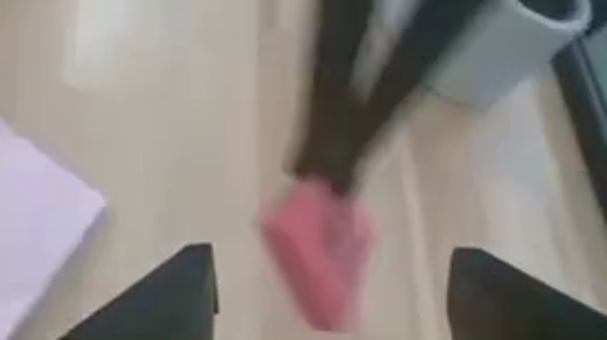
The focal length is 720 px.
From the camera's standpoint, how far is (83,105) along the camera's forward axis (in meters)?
0.299

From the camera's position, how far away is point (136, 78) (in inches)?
12.70

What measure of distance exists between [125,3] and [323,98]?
0.802 feet

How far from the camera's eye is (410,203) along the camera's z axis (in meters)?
0.374

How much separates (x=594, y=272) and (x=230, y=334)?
244 mm

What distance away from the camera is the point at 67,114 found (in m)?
0.292

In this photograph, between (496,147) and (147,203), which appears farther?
(496,147)

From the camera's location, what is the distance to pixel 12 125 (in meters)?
0.275

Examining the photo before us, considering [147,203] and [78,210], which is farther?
[147,203]

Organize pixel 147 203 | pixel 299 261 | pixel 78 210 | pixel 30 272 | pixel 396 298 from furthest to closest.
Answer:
1. pixel 396 298
2. pixel 147 203
3. pixel 78 210
4. pixel 30 272
5. pixel 299 261

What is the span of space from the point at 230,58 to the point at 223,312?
0.138 m

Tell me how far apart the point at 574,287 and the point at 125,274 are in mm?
258

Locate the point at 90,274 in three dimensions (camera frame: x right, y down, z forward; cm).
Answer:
(-7.8, 3.8, 25.9)

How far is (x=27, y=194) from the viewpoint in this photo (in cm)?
25.6

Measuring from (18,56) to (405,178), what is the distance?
0.654 feet

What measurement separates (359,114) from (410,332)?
0.219 metres

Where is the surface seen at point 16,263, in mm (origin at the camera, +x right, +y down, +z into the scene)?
(-98, 32, 241)

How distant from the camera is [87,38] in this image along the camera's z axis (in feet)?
1.049

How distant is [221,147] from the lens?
12.83 inches

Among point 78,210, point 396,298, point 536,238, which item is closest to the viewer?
point 78,210

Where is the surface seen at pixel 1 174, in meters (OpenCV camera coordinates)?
(-0.109, 0.002, 0.253)

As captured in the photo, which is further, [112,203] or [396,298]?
[396,298]

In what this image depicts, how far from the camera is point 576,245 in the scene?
429 mm
